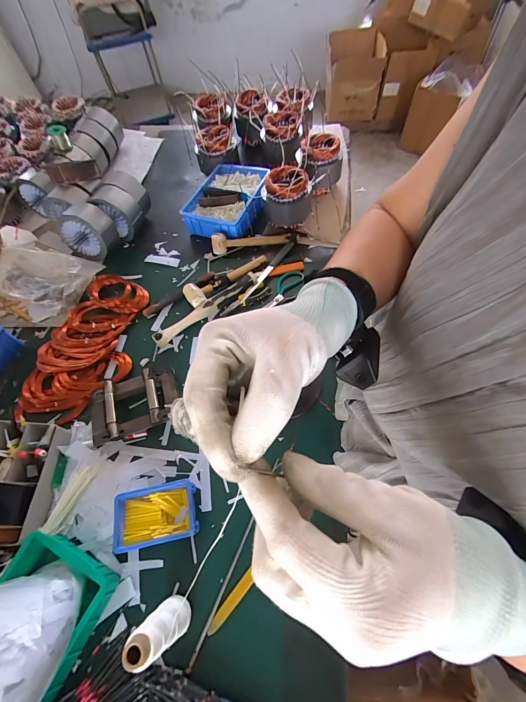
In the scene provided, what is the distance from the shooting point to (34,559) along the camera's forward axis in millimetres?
541

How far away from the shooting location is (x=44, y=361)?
763mm

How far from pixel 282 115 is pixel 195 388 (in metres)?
1.344

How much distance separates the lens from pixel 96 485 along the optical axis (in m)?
0.640

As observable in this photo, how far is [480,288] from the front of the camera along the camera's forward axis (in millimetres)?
207

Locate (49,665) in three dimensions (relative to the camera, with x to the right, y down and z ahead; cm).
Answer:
(-28.4, 41.8, 39.9)

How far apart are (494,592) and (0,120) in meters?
2.211

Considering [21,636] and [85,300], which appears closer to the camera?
[21,636]

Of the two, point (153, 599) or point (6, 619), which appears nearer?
point (6, 619)

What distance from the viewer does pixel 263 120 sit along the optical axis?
44.88 inches

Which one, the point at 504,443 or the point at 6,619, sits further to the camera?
the point at 6,619

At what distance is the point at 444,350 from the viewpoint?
235mm

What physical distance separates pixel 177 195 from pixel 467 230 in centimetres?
127.5

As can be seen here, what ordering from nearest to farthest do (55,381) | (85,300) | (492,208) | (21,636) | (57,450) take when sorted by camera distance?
(492,208) → (21,636) → (57,450) → (55,381) → (85,300)

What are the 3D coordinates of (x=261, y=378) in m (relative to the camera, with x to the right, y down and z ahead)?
(-0.001, 0.014, 0.155)

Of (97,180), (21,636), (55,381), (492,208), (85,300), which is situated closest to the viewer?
(492,208)

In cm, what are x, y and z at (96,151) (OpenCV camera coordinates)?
(-73.0, -87.9, 132.2)

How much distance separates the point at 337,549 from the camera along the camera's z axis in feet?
0.440

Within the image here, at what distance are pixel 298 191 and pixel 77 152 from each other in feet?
3.183

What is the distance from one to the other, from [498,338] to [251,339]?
0.166 meters

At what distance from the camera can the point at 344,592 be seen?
0.124 metres

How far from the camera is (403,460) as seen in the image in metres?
0.348

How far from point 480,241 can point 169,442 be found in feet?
2.160
